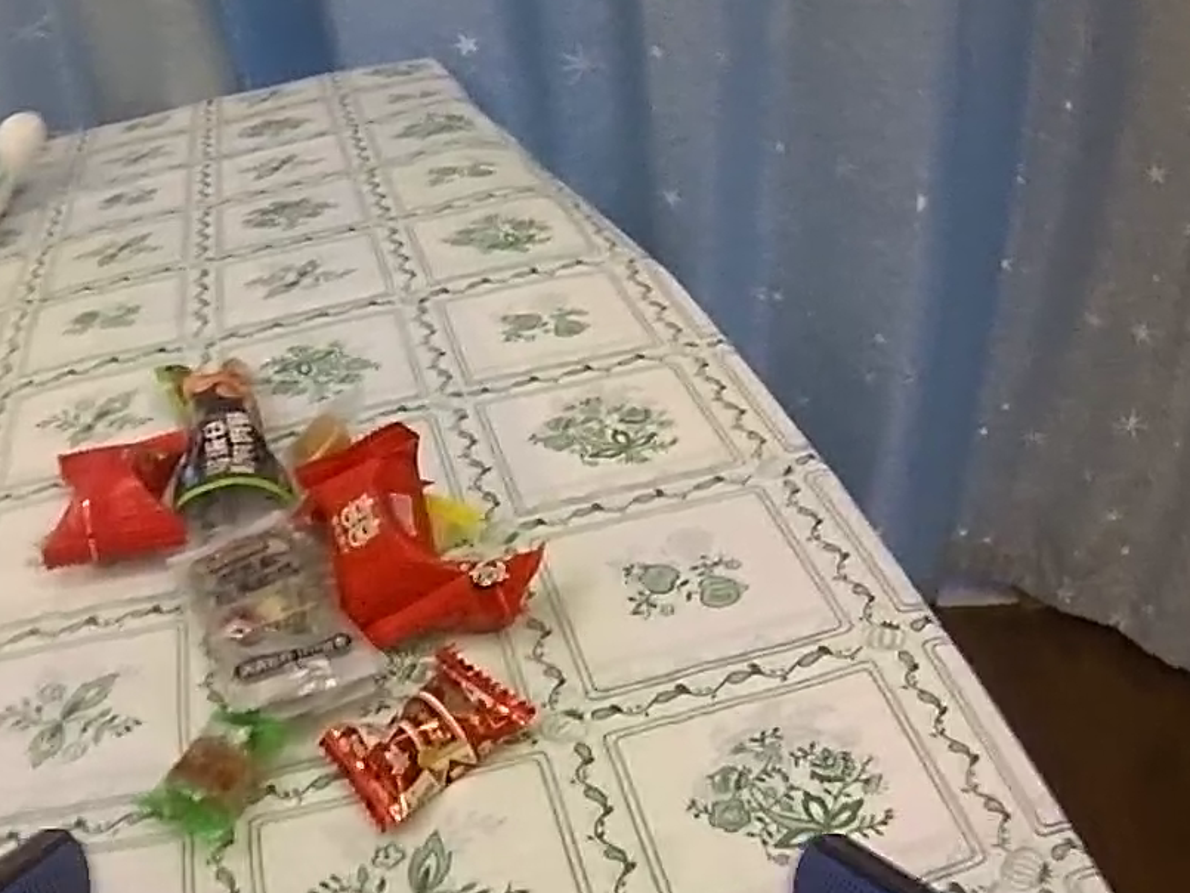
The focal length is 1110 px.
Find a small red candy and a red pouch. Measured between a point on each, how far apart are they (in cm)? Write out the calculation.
Small red candy: at (463, 713), depth ≈ 30.8 cm
Red pouch: at (119, 512), depth ≈ 38.0 cm
Offset across the image ≈ 13.5 cm
Depth offset = 38.0 - 30.8 = 7.2 cm
Total distance = √(offset across the image² + depth offset²) = √(13.5² + 7.2²) = 15.3 cm
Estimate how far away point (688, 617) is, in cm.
33.9
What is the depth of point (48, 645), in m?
0.37
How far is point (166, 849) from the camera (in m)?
0.30
